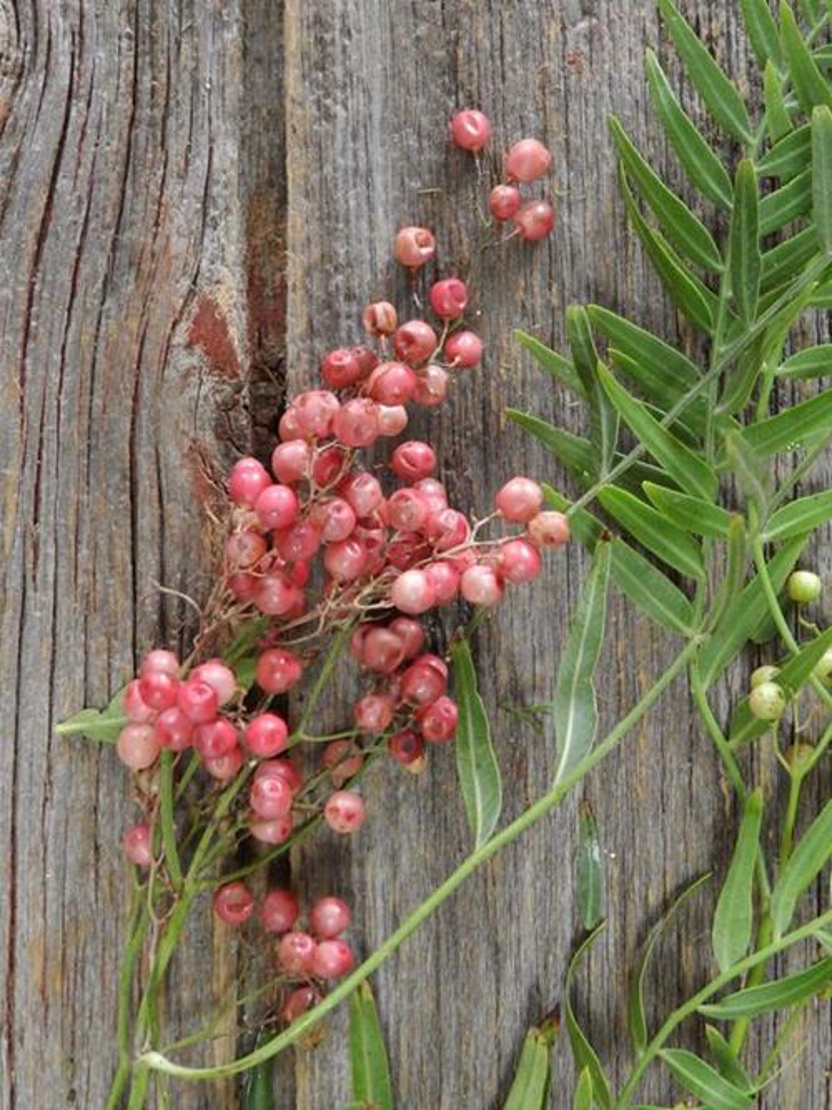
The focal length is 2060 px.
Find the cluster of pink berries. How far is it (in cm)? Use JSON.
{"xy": [515, 172], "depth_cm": 31.0}
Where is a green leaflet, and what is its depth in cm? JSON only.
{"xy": [581, 669], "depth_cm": 29.5}
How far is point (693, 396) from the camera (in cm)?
29.9
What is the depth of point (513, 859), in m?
0.318
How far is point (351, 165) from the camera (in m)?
0.311
